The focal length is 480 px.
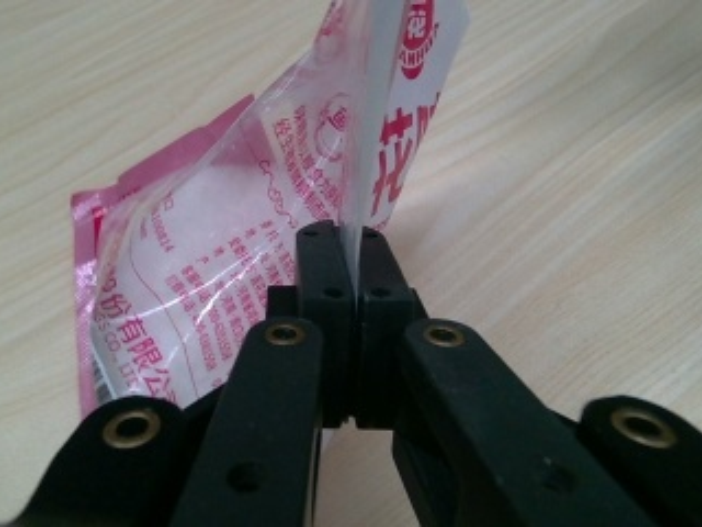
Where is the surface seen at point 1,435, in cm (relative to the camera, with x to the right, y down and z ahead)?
(-12.4, 6.1, 15.7)

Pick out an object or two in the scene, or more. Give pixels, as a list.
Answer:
- packet [213,258]

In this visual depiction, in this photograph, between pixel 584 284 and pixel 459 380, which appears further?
pixel 584 284

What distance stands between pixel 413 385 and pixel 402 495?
9.6 cm

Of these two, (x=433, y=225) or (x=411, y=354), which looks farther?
(x=433, y=225)

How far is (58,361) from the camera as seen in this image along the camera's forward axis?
17.0 cm

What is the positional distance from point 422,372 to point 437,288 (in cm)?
11.7

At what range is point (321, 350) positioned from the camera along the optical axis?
7.2cm

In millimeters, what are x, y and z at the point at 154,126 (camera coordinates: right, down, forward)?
(-97, -68, 227)

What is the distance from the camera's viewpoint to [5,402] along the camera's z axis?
16.2cm

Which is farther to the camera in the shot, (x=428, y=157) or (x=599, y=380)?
(x=428, y=157)

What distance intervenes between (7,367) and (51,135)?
120 mm

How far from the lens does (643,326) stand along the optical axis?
178 millimetres

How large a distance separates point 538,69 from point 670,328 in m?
0.135

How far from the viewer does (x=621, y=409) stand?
65 millimetres

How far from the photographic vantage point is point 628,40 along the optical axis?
0.249 m

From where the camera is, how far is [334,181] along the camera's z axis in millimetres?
126

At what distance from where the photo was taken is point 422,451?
0.077 metres
